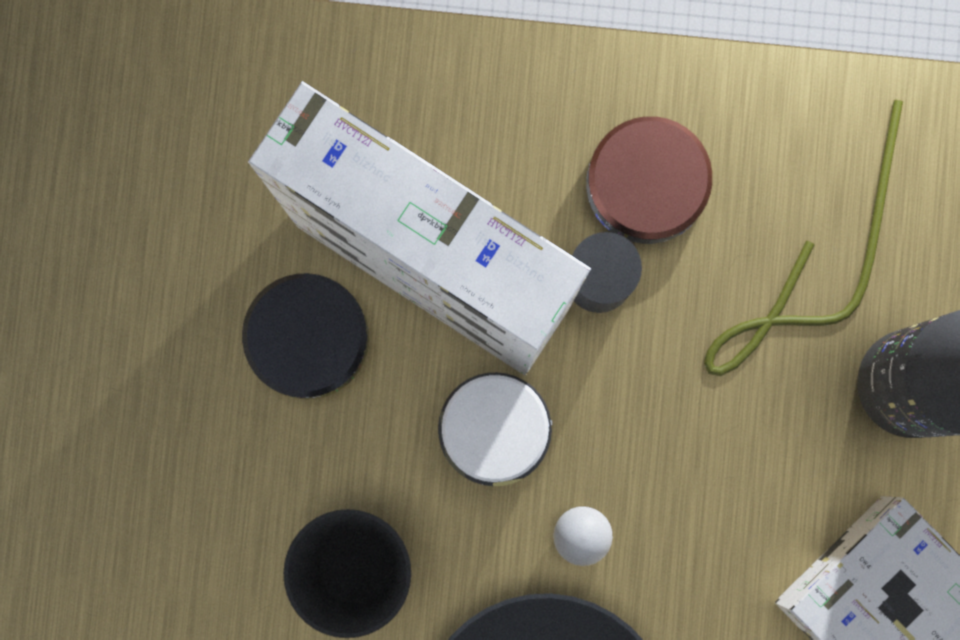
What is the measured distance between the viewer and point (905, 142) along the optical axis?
1308mm

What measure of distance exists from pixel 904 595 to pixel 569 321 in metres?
0.291

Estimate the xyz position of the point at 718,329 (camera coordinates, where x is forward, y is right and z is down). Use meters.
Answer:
(1.298, 0.166, 0.007)

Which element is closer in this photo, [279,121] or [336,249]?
[279,121]

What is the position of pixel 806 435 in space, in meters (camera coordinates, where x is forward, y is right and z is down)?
(1.292, 0.226, 0.080)

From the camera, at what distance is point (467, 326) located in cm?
118.3

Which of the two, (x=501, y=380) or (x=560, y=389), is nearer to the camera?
(x=501, y=380)

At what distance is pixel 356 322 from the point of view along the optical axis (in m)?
1.263

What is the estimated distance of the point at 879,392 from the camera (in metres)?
1.227

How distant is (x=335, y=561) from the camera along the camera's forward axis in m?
1.281

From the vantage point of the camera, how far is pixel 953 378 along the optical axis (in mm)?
1081

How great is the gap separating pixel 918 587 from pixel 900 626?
0.028m

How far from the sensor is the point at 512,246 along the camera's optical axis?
1021 millimetres

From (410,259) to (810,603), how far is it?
387mm

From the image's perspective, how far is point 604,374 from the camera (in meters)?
1.295

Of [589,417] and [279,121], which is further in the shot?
[589,417]

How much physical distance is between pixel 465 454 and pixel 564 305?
7.13 inches
